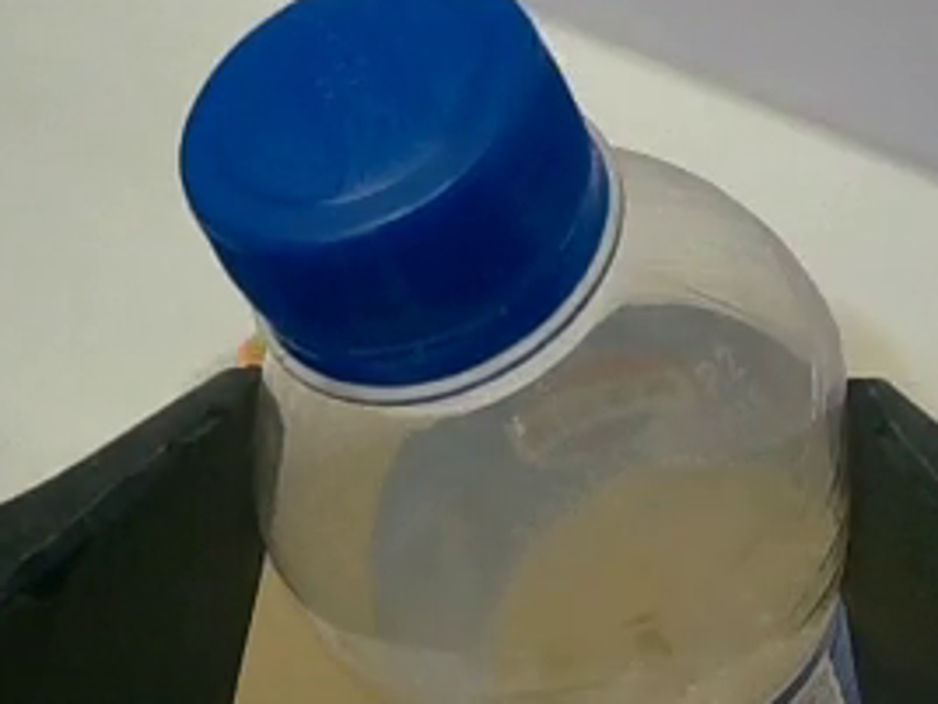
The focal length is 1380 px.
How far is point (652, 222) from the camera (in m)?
0.133
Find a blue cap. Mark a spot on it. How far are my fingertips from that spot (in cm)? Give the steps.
Where the fingertips would meet: at (551, 408), depth ≈ 14.9 cm
Blue cap: at (400, 187), depth ≈ 10.7 cm
Ahead = object depth − fingertip depth = 10.7 − 14.9 = -4.2 cm
Right of the fingertips ≈ -1.0 cm
Down from the fingertips ≈ -2.3 cm
Total distance = √(ahead² + right² + down²) = √((-4.2)² + (-1.0)² + (-2.3)²) = 4.9 cm
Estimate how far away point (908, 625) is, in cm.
10.9
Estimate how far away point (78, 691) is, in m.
0.095
